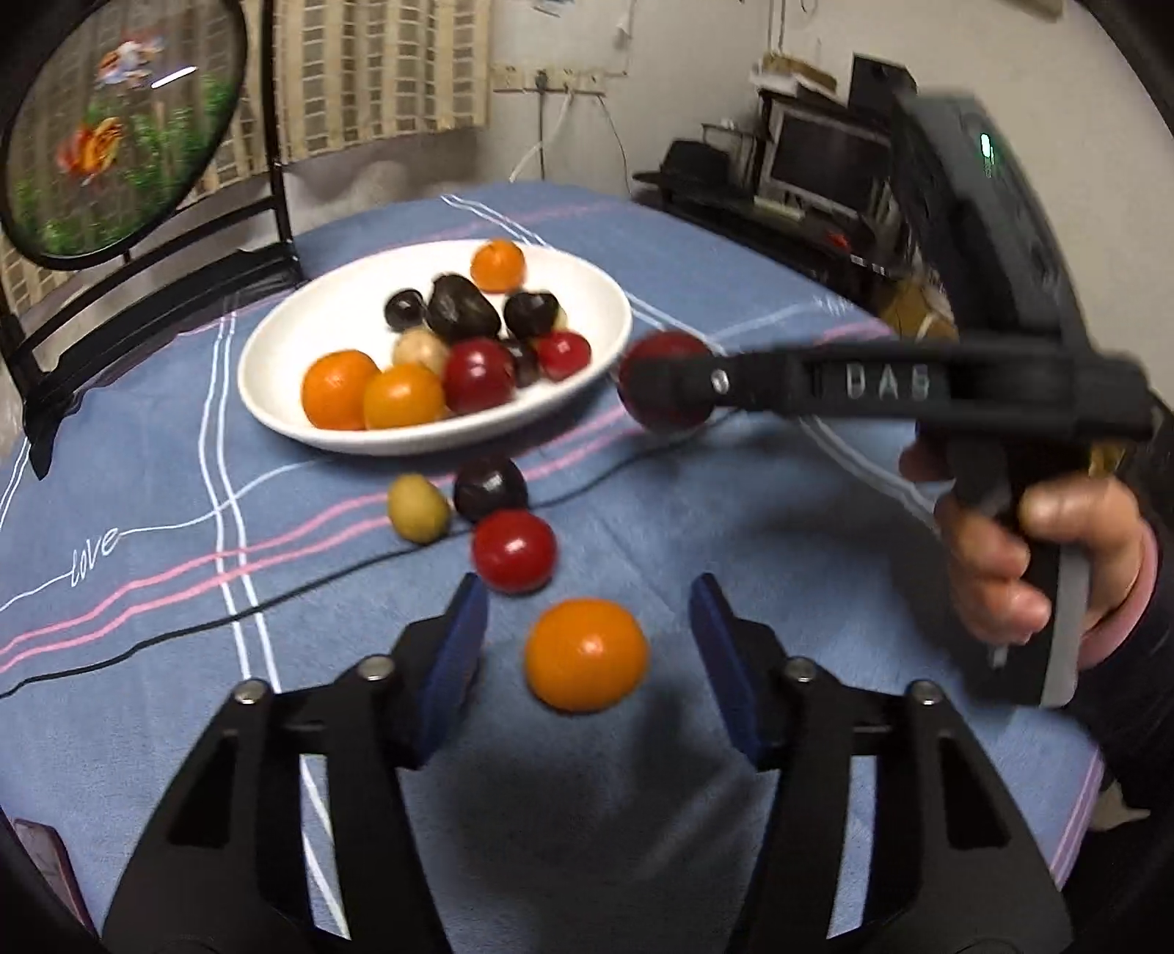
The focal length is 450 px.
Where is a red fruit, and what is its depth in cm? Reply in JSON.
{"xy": [511, 552], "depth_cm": 15.3}
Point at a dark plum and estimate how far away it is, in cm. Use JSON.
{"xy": [489, 489], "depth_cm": 17.8}
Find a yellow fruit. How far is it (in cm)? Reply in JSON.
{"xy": [418, 508], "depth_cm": 16.8}
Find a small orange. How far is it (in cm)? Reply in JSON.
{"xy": [585, 653], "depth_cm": 12.2}
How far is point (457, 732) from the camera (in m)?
0.13
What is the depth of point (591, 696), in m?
0.12
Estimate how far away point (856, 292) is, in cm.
91.1
